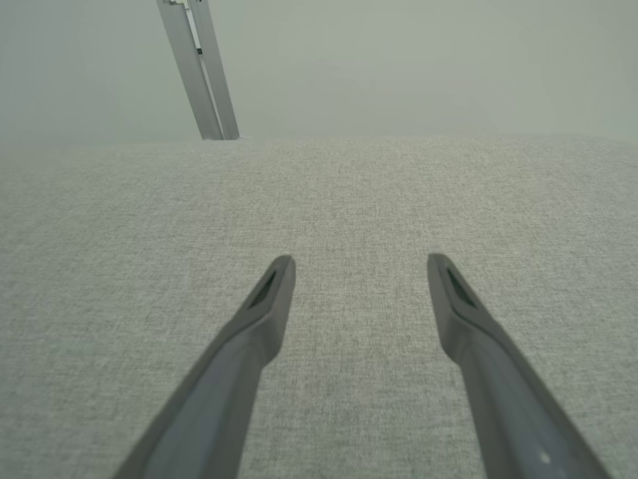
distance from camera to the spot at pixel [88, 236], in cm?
21.6 centimetres
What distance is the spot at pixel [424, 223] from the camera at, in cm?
20.3 centimetres
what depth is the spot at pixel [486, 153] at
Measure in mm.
284 millimetres
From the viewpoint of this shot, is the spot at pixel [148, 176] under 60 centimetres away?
yep
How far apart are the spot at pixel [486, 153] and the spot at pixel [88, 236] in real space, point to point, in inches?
12.3 inches
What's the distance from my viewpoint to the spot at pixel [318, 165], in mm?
277 millimetres
